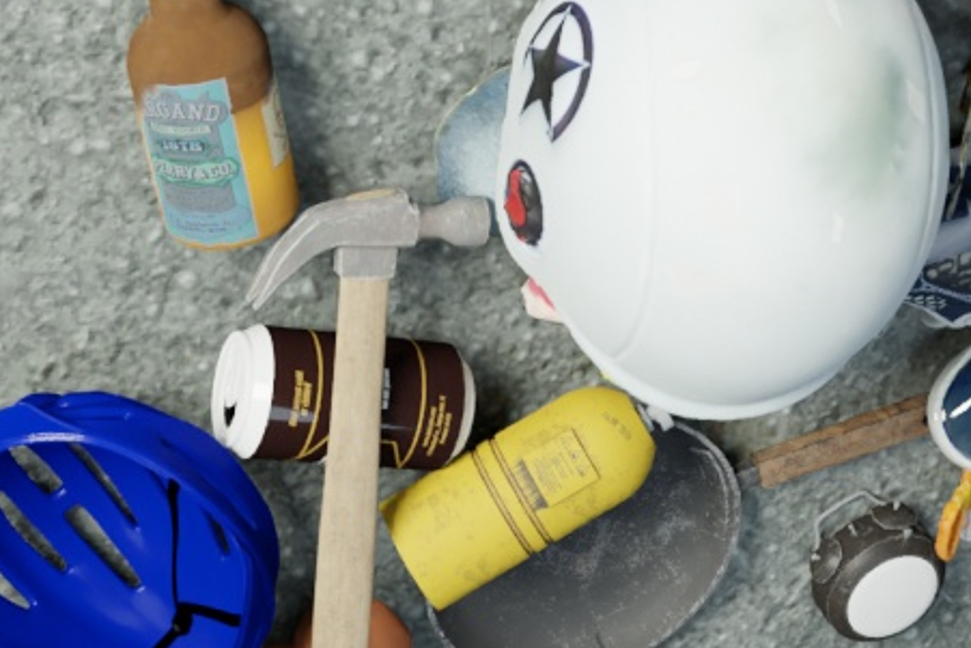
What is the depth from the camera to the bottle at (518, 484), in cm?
111.4
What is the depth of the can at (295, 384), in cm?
107.8
